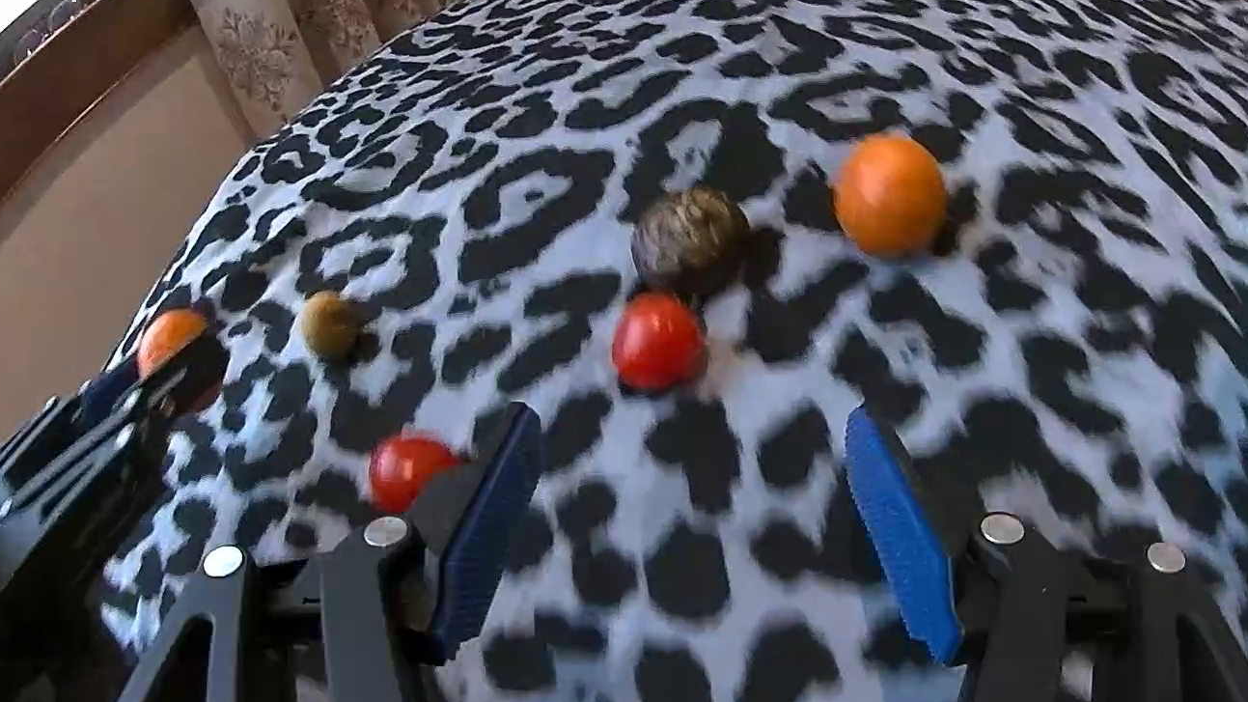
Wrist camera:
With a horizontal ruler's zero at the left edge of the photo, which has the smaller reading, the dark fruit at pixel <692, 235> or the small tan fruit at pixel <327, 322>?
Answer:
The small tan fruit
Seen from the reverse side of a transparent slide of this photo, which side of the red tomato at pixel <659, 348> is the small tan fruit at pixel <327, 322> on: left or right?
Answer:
Right
